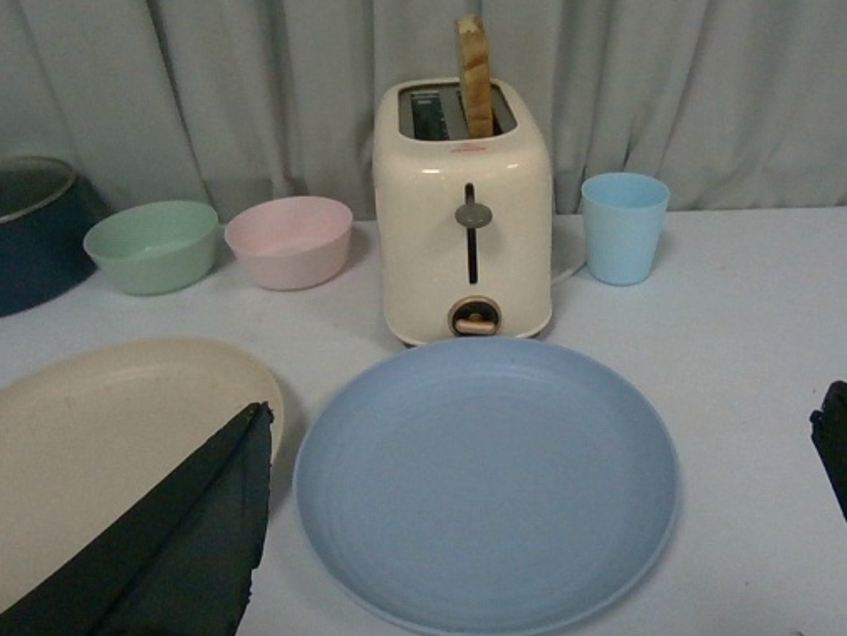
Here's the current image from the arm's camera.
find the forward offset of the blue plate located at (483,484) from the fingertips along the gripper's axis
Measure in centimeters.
Something like 21 cm.

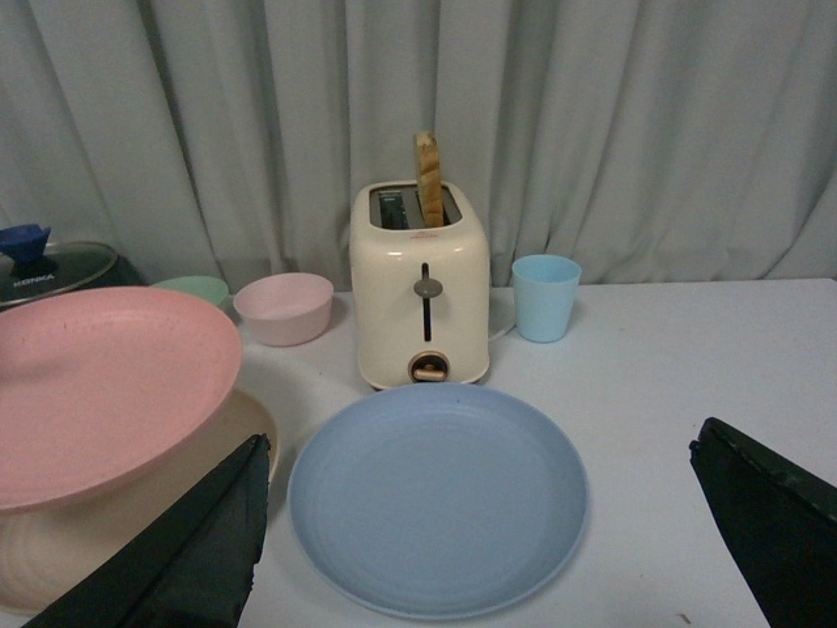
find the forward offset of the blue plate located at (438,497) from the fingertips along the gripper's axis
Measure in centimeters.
Something like 21 cm.

